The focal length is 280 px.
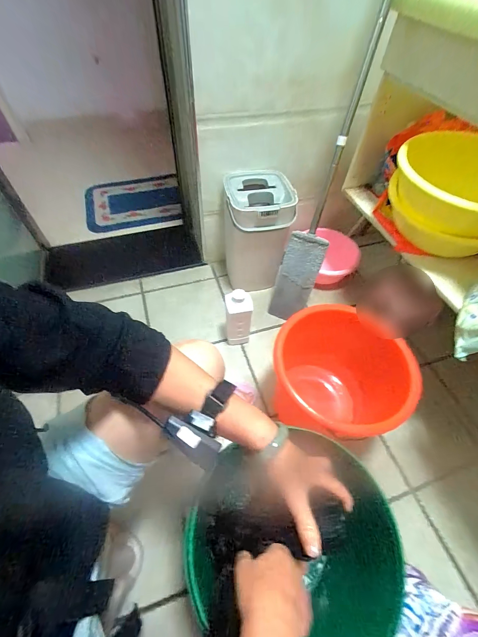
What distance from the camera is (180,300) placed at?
1.173 metres

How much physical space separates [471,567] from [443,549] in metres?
0.068

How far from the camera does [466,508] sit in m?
0.808

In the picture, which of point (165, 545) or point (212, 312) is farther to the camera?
point (212, 312)

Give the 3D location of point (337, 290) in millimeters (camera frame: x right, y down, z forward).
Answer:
(405, -114, 1156)

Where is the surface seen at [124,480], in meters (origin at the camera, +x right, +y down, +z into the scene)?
(-0.174, 0.246, 0.429)

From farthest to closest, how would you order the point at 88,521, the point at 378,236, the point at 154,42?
the point at 378,236 → the point at 154,42 → the point at 88,521

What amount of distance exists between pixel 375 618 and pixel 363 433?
267 millimetres

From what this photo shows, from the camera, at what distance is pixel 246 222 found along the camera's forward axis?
0.873 meters

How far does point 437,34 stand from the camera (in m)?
0.616

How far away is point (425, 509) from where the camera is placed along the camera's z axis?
75.9 centimetres

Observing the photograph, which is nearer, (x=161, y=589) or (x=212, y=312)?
(x=161, y=589)

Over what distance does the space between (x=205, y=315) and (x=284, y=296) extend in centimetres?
35.4

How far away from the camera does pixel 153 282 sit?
1146 mm

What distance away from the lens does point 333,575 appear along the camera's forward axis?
42.6 cm

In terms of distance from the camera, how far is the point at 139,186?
1549 millimetres

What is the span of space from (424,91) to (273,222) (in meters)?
0.493

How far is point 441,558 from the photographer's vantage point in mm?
704

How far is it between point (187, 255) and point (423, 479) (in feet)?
4.092

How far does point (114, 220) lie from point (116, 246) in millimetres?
127

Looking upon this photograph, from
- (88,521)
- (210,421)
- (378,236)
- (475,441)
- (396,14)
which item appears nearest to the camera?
(210,421)

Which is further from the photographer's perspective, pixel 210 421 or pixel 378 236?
pixel 378 236

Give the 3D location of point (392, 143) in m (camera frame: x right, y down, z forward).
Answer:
(0.439, -0.501, 0.807)
